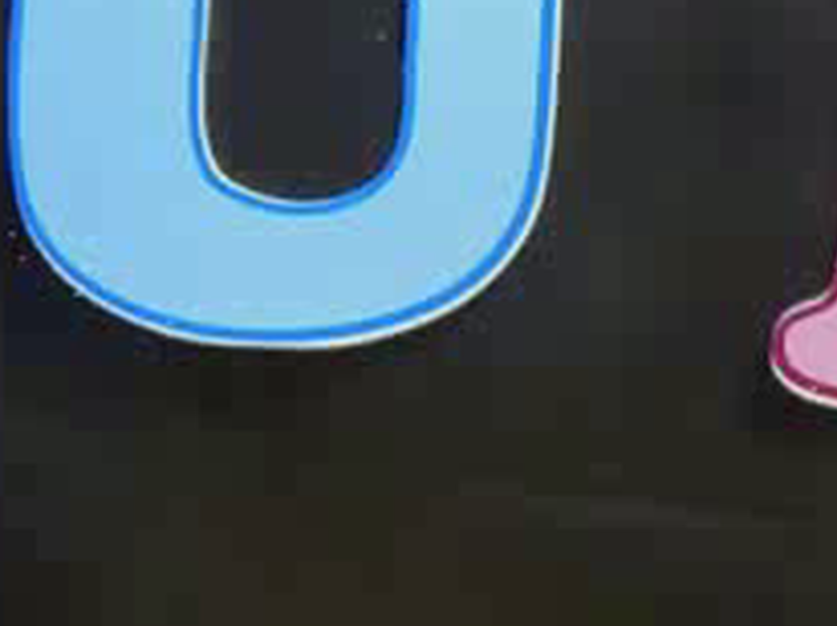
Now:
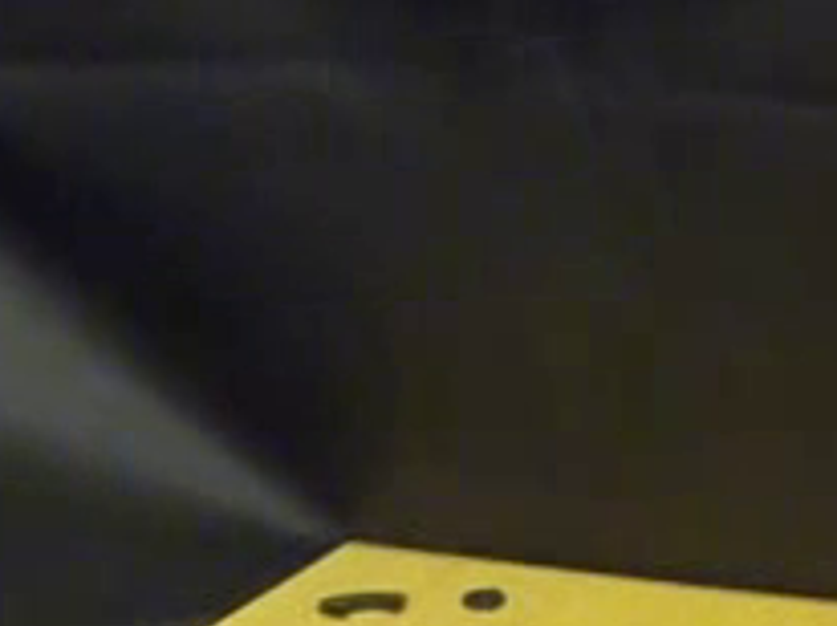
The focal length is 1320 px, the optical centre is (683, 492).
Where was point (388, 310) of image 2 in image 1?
[83, 605]
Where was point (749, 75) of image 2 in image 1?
[353, 431]
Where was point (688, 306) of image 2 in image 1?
[318, 616]
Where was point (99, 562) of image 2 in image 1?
out of view
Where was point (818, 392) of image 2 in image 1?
out of view
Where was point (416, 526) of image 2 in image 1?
out of view
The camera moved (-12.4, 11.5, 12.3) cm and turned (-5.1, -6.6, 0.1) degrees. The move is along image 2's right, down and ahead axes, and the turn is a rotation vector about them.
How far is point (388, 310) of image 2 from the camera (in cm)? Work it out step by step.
In image 1: (83, 605)
Lens distortion: too large to triangulate
Depth ≈ 65.2 cm
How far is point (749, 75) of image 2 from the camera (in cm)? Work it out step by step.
In image 1: (353, 431)
Lens distortion: too large to triangulate
Depth ≈ 56.3 cm
